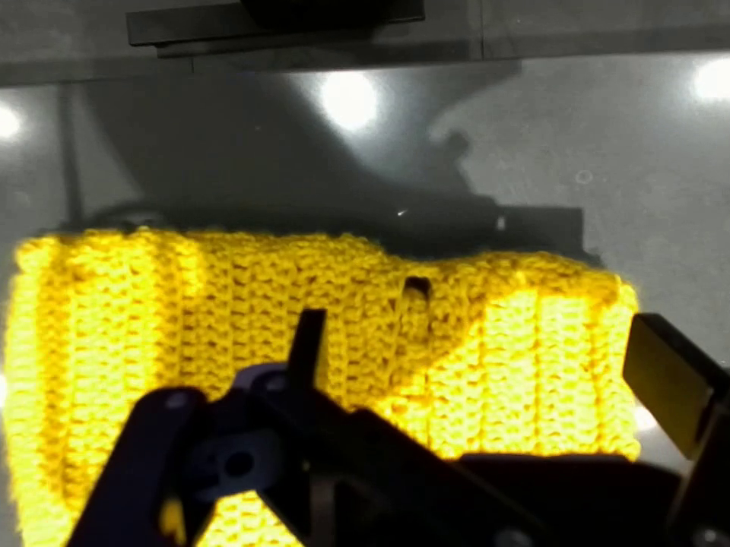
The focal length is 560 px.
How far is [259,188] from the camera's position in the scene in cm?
26.7

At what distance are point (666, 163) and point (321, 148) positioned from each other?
0.526 feet

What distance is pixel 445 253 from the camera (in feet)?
0.86

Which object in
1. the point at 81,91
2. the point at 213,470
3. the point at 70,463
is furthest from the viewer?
the point at 81,91

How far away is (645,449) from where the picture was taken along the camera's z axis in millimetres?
263

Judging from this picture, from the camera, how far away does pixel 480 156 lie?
260 millimetres

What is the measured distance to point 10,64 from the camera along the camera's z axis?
1.19 meters

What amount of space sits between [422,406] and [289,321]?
6.9 centimetres

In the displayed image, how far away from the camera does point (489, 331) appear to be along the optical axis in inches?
9.61

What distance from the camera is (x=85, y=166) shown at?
0.889 ft

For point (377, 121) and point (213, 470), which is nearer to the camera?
point (213, 470)

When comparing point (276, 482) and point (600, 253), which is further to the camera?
point (600, 253)

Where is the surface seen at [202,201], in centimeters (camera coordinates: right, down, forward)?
(-7.7, -3.4, 26.9)

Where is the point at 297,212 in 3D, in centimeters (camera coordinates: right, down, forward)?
(-3.2, -2.9, 26.7)

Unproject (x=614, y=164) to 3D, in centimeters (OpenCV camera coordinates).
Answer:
(11.6, -5.1, 25.6)

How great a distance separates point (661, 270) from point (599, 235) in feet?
0.11

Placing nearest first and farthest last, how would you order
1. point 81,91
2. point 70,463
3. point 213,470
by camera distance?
point 213,470
point 70,463
point 81,91

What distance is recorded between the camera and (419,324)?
244mm

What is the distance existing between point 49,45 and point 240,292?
120.7cm

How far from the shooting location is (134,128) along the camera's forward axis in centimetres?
26.9

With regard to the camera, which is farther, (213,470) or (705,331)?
(705,331)

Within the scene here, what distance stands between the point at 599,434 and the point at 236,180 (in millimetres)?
203

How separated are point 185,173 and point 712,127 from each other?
246 millimetres
